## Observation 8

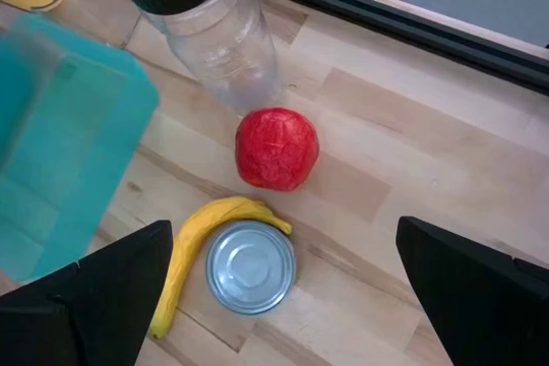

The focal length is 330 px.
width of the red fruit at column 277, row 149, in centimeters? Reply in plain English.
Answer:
Close to 7.5 cm.
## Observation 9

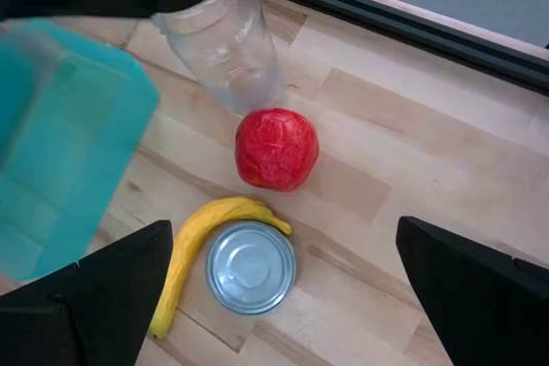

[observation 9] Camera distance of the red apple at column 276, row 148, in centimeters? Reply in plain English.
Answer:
Somewhere near 27.6 cm.
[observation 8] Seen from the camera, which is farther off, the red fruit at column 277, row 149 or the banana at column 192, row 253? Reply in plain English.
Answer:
The banana sits farther back.
